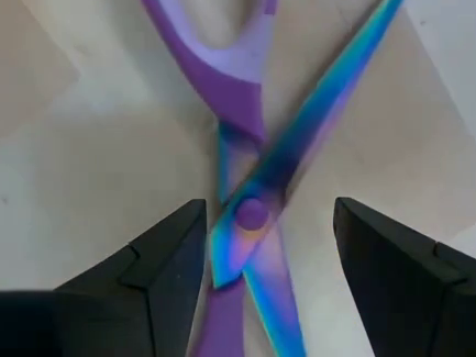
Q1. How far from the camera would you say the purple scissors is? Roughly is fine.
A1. 4 in.

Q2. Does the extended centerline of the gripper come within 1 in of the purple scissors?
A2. No.

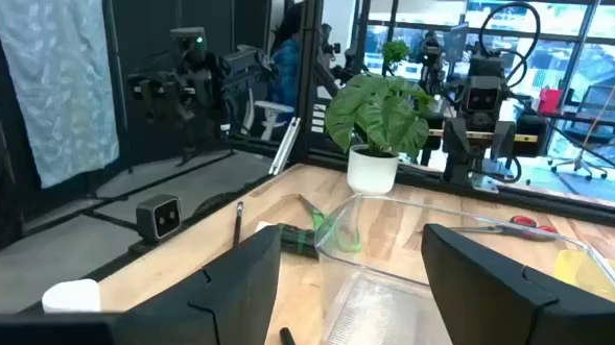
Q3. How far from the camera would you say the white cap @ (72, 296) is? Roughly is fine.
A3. 8 in.

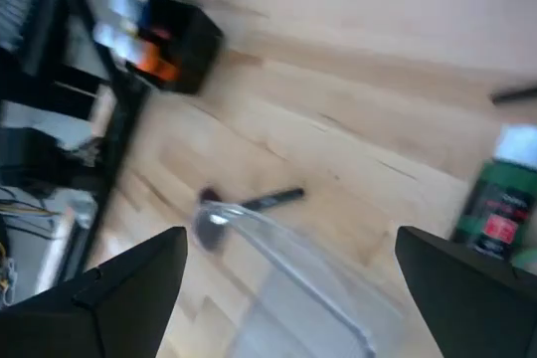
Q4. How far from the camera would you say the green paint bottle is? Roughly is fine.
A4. 7 in.

